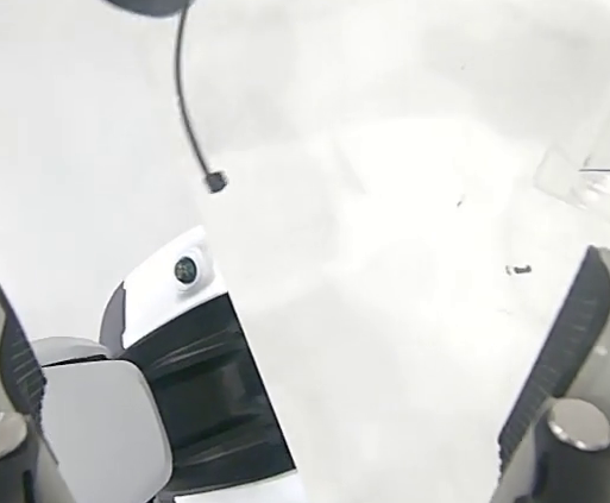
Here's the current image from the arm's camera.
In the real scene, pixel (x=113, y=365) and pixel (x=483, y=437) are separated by 40.4 centimetres, point to point.
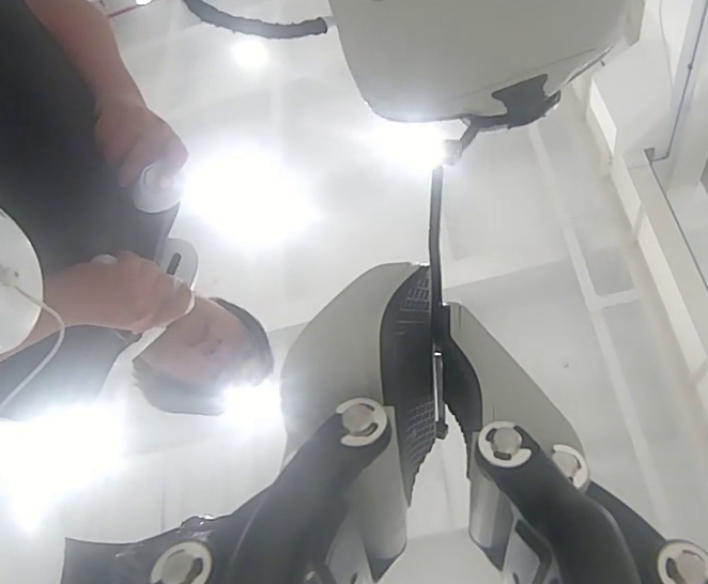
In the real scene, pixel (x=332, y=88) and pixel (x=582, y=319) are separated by 432.0 centimetres, point to point.
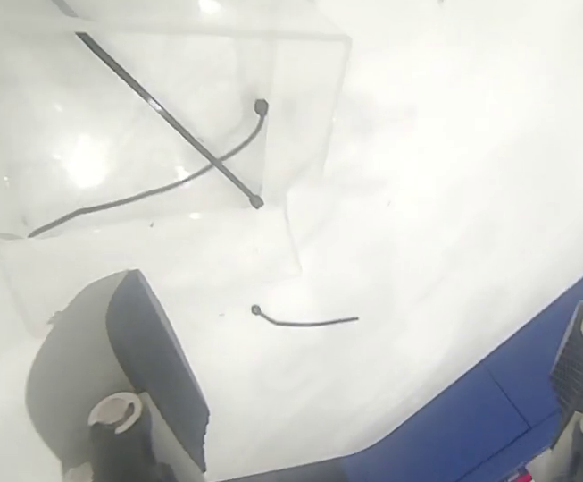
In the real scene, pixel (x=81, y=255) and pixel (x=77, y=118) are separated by 5.9 centimetres, point to point.
